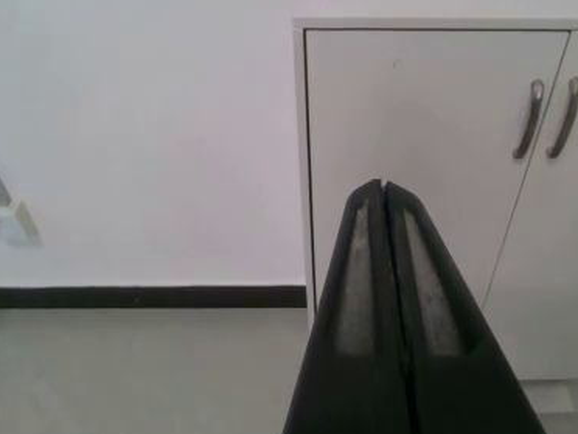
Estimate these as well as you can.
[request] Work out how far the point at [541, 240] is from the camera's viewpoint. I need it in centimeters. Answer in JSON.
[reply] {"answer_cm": 68}
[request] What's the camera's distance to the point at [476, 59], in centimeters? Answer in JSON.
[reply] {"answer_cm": 51}
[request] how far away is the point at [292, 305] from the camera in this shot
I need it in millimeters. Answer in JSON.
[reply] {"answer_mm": 1263}
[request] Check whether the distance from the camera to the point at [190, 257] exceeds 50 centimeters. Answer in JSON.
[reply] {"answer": true}
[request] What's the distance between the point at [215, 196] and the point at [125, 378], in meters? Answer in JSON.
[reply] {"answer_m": 0.47}
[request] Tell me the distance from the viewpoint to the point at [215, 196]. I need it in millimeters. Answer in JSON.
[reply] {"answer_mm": 1053}
